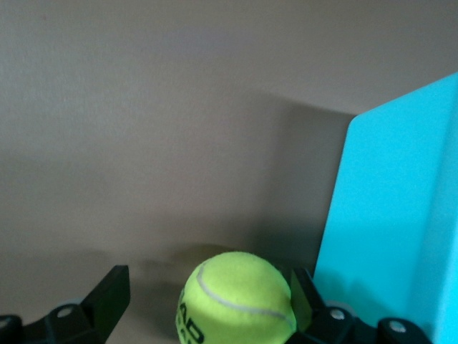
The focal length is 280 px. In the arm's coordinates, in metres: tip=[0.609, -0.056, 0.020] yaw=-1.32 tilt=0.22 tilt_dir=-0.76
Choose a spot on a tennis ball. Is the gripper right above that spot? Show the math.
Tennis ball: pixel (237, 297)
Going straight down, the gripper lands at: (212, 274)
Offset right in the image ≈ 0.008 m
Offset up in the image ≈ 0.001 m
Image right, in the arm's axes = (cos(yaw), sin(yaw)) = (cos(-1.32), sin(-1.32)) = (0.248, -0.969)
Image up, in the arm's axes = (-sin(yaw), cos(yaw)) = (0.969, 0.248)
Move = offset right × image right + offset up × image up = 0.008 × (0.248, -0.969) + 0.001 × (0.969, 0.248) = (0.003, -0.008) m
Target = tip + move = (0.609, -0.056) + (0.003, -0.008) = (0.612, -0.064) m
Distance to move = √(0.003² + (-0.008)²) = 0.009 m
Lined up (within 0.02 m)? 0.009 < 0.02, so yes
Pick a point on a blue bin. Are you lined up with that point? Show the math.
Blue bin: pixel (390, 216)
Going straight down, the gripper lands at: (212, 274)
Offset right in the image ≈ 0.084 m
Offset up in the image ≈ 0.037 m
Image right, in the arm's axes = (cos(yaw), sin(yaw)) = (cos(-1.32), sin(-1.32)) = (0.248, -0.969)
Image up, in the arm's axes = (-sin(yaw), cos(yaw)) = (0.969, 0.248)
Move = offset right × image right + offset up × image up = 0.084 × (0.248, -0.969) + 0.037 × (0.969, 0.248) = (0.057, -0.072) m
Target = tip + move = (0.609, -0.056) + (0.057, -0.072) = (0.666, -0.128) m
Distance to move = √(0.057² + (-0.072)²) = 0.092 m
Lined up (within 0.02 m)? 0.092 ≥ 0.02, so no
